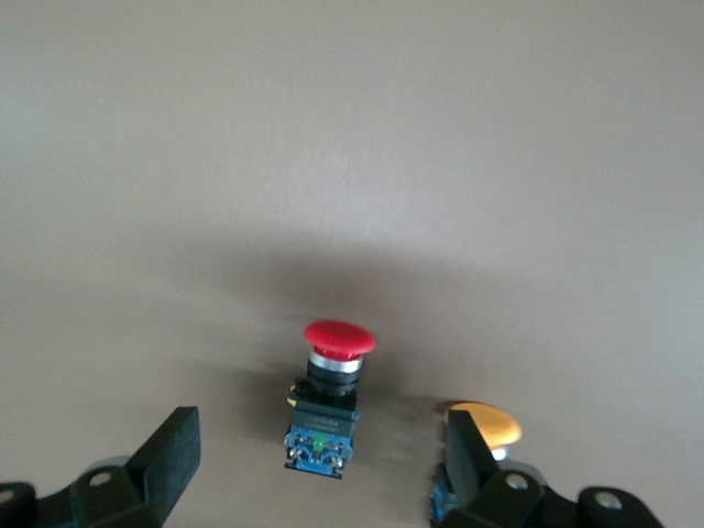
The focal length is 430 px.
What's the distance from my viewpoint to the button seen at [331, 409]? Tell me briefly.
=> 8.8 inches or so.
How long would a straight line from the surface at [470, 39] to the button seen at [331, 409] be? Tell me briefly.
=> I'd say 8.5 inches.
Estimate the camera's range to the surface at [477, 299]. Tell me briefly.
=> Somewhere near 9.7 inches.
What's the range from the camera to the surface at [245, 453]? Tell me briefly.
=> It's roughly 10.1 inches from the lens.
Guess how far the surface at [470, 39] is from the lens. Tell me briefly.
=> 9.2 inches or so.
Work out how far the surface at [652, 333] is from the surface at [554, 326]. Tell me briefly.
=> They're about 2.3 inches apart.
